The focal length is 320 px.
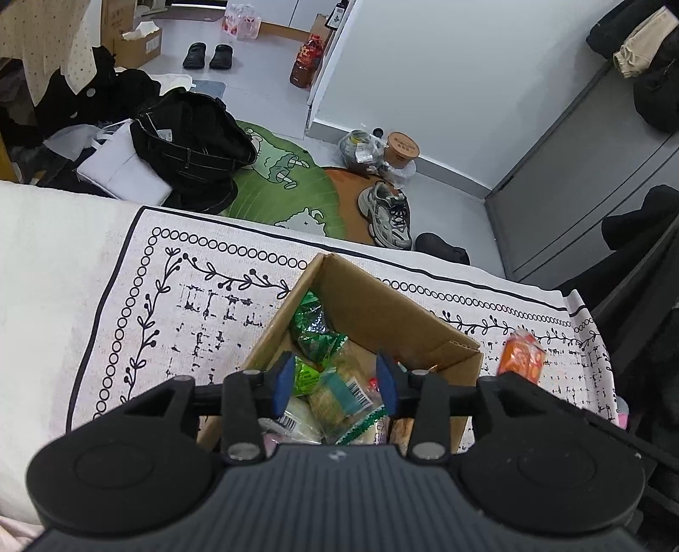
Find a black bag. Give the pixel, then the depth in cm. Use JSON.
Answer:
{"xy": [191, 140], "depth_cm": 72.9}

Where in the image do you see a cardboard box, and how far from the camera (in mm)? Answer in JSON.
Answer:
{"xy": [382, 314], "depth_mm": 254}

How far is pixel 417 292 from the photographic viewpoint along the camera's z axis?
1.161 ft

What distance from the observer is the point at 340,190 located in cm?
106.3

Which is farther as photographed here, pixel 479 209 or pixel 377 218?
pixel 479 209

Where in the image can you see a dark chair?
(636, 297)

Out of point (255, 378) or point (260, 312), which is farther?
point (260, 312)

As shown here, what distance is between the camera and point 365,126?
1.156m

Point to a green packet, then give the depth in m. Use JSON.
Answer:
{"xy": [306, 377], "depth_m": 0.224}

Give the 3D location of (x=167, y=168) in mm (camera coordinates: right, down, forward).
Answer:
(-441, -300, 700)

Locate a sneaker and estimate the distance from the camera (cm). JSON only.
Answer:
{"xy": [388, 212], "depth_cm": 95.5}

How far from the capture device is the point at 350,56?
2.949ft

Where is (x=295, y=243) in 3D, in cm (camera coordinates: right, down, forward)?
(-4.4, -4.3, 33.9)

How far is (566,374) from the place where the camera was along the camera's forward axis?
0.375 metres

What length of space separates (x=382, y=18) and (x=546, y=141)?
2.786ft

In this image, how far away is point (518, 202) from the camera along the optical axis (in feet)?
3.919

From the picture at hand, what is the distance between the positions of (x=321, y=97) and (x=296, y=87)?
1.335 feet

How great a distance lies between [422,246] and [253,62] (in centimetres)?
134.7

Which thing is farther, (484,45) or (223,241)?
(484,45)

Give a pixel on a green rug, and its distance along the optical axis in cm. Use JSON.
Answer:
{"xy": [276, 183], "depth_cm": 98.3}

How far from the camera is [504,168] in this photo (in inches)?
49.16

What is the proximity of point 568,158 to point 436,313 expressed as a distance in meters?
1.123

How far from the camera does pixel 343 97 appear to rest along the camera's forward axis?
104.7cm
